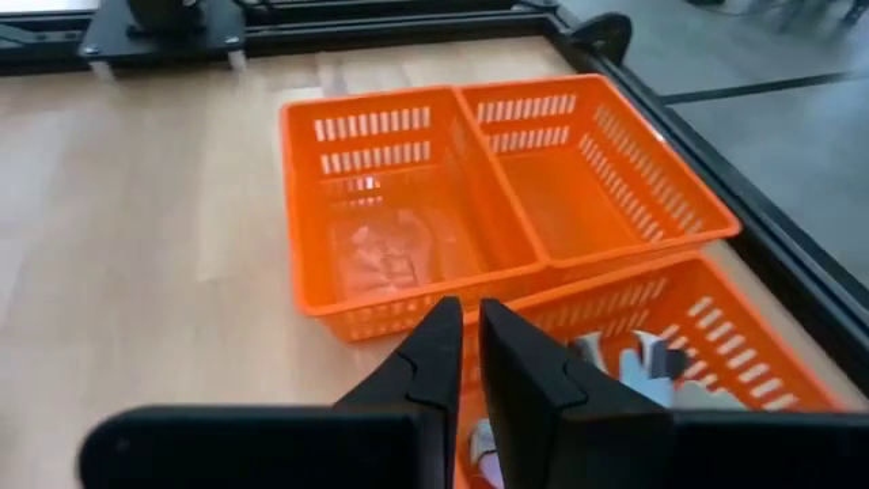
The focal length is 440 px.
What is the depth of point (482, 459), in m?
0.19
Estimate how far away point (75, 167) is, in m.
0.30
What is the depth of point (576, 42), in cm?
42.2
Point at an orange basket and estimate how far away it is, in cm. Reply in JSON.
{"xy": [412, 232], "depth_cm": 28.2}
